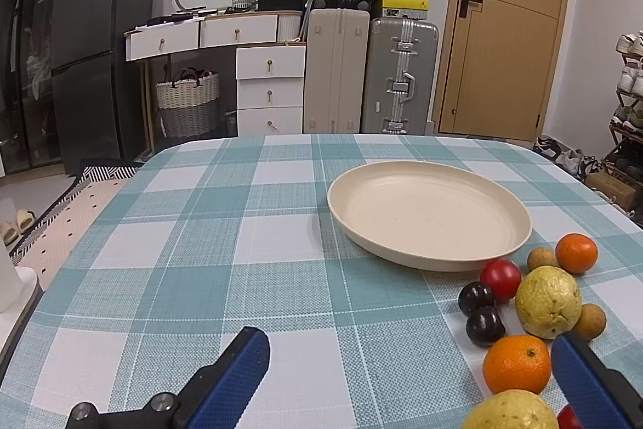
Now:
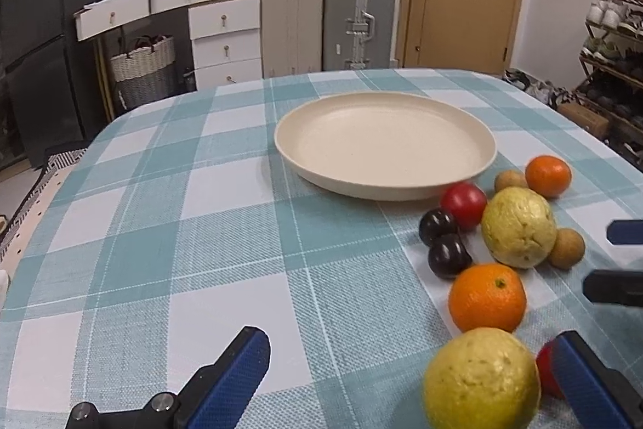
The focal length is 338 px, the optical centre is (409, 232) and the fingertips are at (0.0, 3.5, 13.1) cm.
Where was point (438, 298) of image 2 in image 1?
[474, 362]
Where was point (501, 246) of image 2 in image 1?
[532, 319]
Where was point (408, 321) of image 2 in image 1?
[446, 381]
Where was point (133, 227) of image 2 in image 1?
[183, 263]
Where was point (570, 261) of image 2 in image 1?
[592, 334]
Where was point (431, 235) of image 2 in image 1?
[470, 306]
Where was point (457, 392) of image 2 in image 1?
out of view
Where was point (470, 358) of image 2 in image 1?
[504, 413]
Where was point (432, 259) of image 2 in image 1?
[470, 327]
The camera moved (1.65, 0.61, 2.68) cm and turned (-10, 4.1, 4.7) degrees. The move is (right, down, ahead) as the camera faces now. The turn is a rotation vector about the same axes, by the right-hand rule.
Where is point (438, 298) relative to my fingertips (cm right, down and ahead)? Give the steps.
Match in image 1: (474, 362)
Lens distortion: too large to triangulate
Depth ≈ 21.9 cm
Right of the camera = (x − centre x) × depth ÷ focal length = (438 − 409) × 21.9 ÷ 338 = 1.9 cm
Down from the camera = (y − centre y) × depth ÷ focal length = (298 − 232) × 21.9 ÷ 338 = 4.3 cm
Offset = (right, down, depth) − fingertips = (1.9, 4.3, 21.9) − (0.0, 3.5, 13.1) = (1.9, 0.8, 8.8) cm
Between the fingers? no
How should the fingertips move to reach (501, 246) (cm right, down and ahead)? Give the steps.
Match in image 1: (532, 319)
Lens distortion: small
Without the rotation = (532, 319) rotated by (10, -4.1, -4.7) degrees = (506, 248)
Shift in x = 506 − 501 = 5 px, too small to triangulate
Depth ≈ 22.7 cm
Right of the camera ≈ 6.4 cm
Down from the camera ≈ 0.9 cm
Offset = (right, down, depth) − fingertips = (6.4, 0.9, 22.7) − (0.0, 3.5, 13.1) = (6.4, -2.6, 9.6) cm
Between the fingers? no
